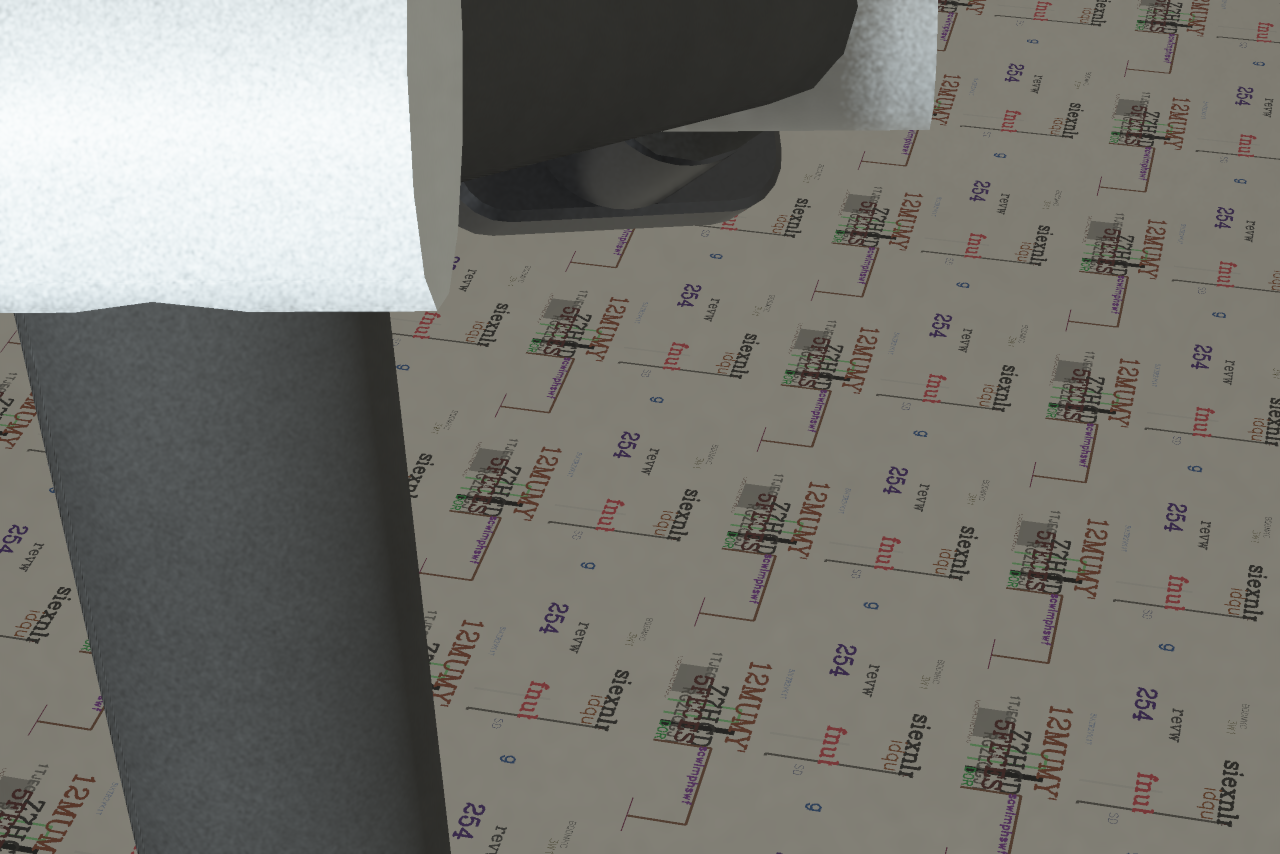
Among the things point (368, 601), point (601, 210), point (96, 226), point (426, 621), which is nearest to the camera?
point (96, 226)

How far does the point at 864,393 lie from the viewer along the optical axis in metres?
2.555

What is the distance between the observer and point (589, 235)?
277.4cm

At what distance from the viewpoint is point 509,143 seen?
465mm

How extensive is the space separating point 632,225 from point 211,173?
0.493 metres

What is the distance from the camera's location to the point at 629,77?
508mm

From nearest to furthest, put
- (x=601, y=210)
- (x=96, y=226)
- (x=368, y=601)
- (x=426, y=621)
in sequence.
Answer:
(x=96, y=226), (x=368, y=601), (x=601, y=210), (x=426, y=621)

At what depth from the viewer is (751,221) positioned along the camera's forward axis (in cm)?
278.6

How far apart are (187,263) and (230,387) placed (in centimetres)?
2.9

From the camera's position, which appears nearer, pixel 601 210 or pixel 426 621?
pixel 601 210

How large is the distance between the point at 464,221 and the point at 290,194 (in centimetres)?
47.2

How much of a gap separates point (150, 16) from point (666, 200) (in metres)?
0.486

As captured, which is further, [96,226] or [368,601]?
[368,601]

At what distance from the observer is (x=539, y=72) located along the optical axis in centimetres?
45.7

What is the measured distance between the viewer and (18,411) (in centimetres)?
256.5

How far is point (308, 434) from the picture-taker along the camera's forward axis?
40.3cm

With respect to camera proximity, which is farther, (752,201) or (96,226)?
(752,201)

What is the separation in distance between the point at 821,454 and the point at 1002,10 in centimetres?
82.2

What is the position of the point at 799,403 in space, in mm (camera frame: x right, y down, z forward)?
(141, -21, 2546)

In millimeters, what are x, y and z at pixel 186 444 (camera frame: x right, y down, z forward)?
(-63, 2, 396)

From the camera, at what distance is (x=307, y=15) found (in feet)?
1.146

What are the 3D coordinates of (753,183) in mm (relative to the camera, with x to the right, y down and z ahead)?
(33, -71, 840)

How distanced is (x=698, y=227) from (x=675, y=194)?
1.952m
